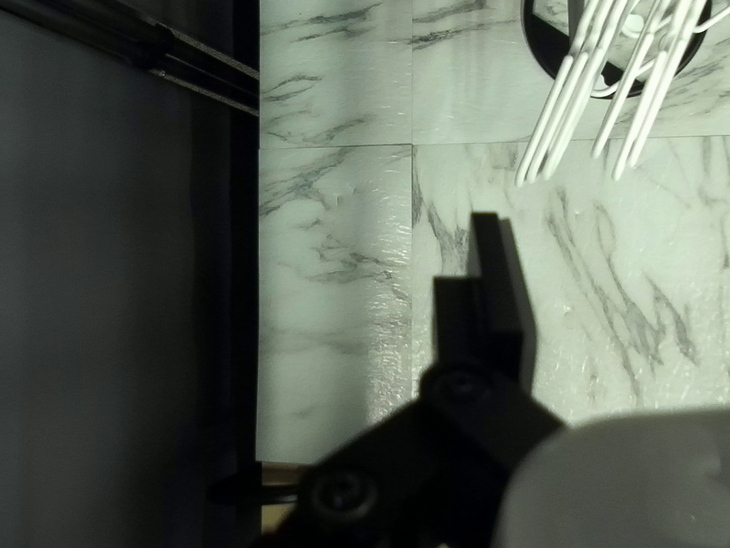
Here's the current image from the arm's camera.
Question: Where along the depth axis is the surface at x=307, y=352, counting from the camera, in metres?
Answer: roughly 0.741 metres

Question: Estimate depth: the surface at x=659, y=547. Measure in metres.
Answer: roughly 0.069 metres

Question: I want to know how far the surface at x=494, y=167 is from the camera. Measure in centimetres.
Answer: roughly 68.6 centimetres

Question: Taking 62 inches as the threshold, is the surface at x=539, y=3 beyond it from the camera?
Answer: no

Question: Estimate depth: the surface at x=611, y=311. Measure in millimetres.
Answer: roughly 658 millimetres

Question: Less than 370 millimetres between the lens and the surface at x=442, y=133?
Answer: no

